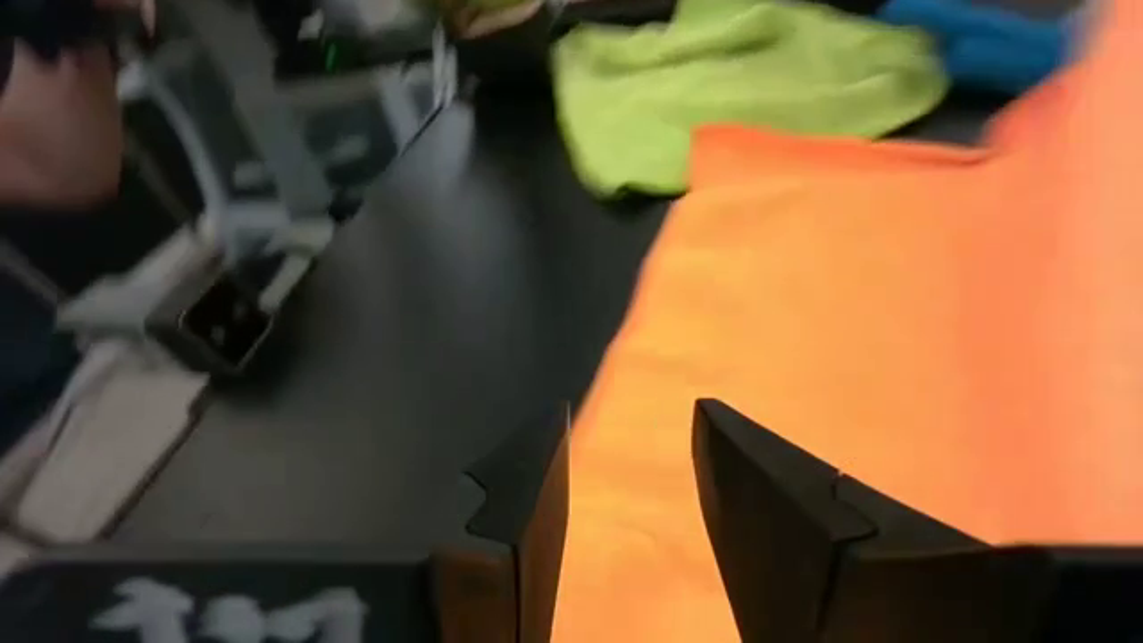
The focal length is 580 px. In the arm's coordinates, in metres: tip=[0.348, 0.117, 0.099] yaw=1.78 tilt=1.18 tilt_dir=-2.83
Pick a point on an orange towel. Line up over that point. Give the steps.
Orange towel: at (858, 304)
Going straight down, the gripper lands at: (683, 619)
Error right in the picture ≈ 0.093 m
Error up in the picture ≈ 0.123 m
Picture right, in the arm's axes = (cos(yaw), sin(yaw)) = (cos(1.78), sin(1.78)) = (-0.208, 0.978)
Picture up, in the arm's axes = (-sin(yaw), cos(yaw)) = (-0.978, -0.208)
Move = error right × picture right + error up × picture up = 0.093 × (-0.208, 0.978) + 0.123 × (-0.978, -0.208) = (-0.140, 0.065) m
New position = tip + move = (0.348, 0.117) + (-0.140, 0.065) = (0.208, 0.182) m
Length of the move = √((-0.140)² + 0.065²) = 0.154 m
Lined up before moving (within 0.02 m)? 0.154 ≥ 0.02, so no
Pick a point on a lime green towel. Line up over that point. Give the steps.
Lime green towel: at (750, 81)
Going straight down, the gripper lands at: (683, 619)
Error right in the picture ≈ 0.094 m
Error up in the picture ≈ 0.341 m
Picture right, in the arm's axes = (cos(yaw), sin(yaw)) = (cos(1.78), sin(1.78)) = (-0.208, 0.978)
Picture up, in the arm's axes = (-sin(yaw), cos(yaw)) = (-0.978, -0.208)
Move = error right × picture right + error up × picture up = 0.094 × (-0.208, 0.978) + 0.341 × (-0.978, -0.208) = (-0.353, 0.021) m
New position = tip + move = (0.348, 0.117) + (-0.353, 0.021) = (-0.005, 0.138) m
Length of the move = √((-0.353)² + 0.021²) = 0.354 m
Lined up before moving (within 0.02 m)? 0.354 ≥ 0.02, so no
